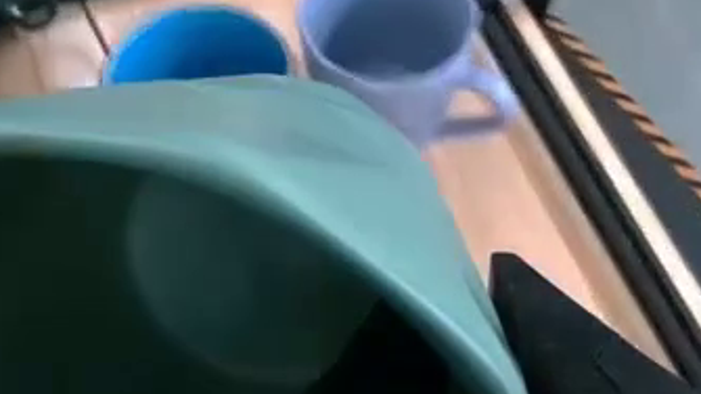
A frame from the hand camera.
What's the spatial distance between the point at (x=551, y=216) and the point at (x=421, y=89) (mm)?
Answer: 130 mm.
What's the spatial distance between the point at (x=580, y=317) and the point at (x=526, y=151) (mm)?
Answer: 391 mm.
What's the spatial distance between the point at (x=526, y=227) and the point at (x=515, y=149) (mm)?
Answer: 81 mm.
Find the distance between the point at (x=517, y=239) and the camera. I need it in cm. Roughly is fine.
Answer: 39 cm.
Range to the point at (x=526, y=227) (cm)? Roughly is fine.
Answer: 40 cm.
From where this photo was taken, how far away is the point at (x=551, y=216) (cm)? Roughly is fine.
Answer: 40 cm.
